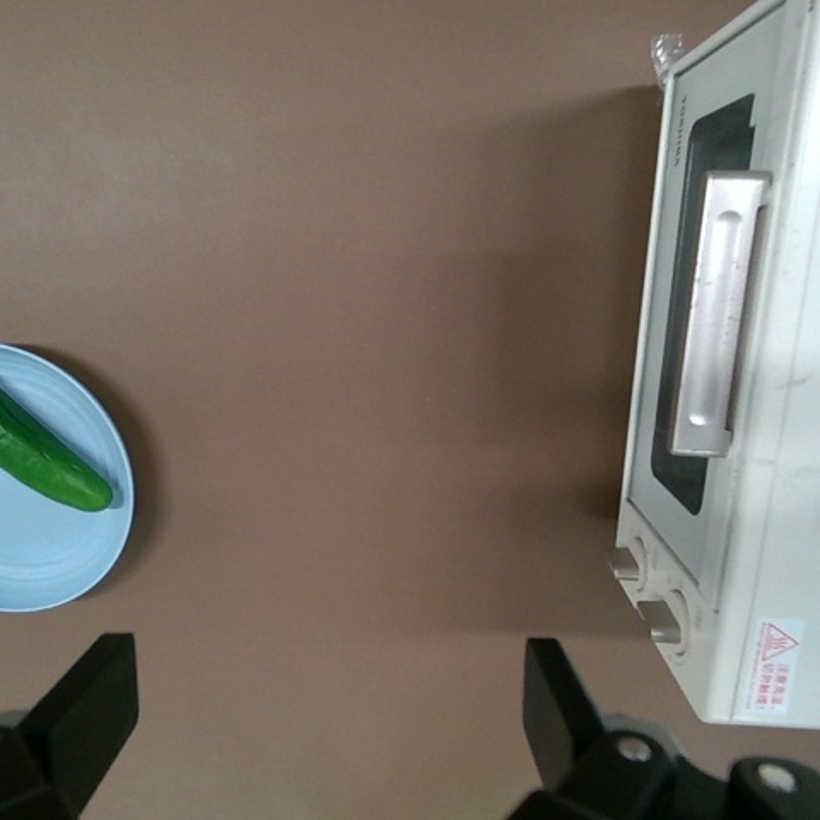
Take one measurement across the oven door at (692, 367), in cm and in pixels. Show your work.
Physical size ≈ 28.4 cm
Opposite edges: (672, 553), (729, 40)
Size in pixels = √((729 − 672)² + (553 − 40)²) = 516 px
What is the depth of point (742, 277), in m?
0.296
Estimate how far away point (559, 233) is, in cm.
47.9
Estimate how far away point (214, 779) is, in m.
0.595
